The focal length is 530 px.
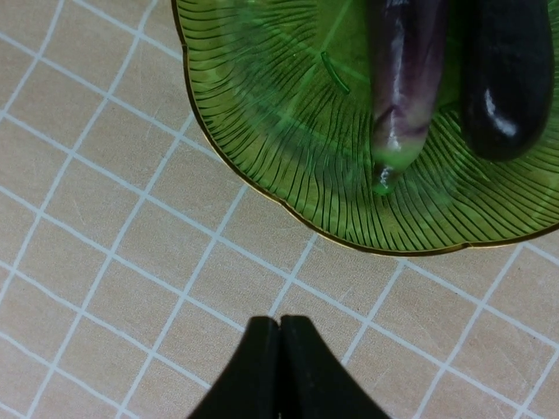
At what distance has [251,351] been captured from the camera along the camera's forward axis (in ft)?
0.314

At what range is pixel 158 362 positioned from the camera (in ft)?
0.993

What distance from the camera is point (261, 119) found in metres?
0.294

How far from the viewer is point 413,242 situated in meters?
0.273

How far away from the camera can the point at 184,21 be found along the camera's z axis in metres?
0.270

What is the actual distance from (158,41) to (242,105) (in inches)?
2.60

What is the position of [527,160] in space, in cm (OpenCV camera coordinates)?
(13.1, -2.6, 28.6)

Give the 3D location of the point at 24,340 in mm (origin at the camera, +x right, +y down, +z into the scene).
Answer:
(-152, 78, 310)

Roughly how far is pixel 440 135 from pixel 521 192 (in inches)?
2.01

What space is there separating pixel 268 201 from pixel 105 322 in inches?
4.69

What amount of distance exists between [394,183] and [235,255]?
0.097 meters

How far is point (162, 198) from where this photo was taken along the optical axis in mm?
303

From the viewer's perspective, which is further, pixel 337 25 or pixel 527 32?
pixel 337 25

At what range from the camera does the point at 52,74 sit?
1.020 ft

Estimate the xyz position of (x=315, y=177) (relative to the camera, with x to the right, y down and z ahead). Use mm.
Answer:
(20, -17, 290)

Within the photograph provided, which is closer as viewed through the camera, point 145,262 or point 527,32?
point 527,32

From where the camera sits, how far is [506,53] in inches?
10.17

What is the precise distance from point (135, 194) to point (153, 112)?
49 millimetres

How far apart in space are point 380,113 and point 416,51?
0.034 meters

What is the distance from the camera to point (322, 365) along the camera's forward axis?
0.091 meters
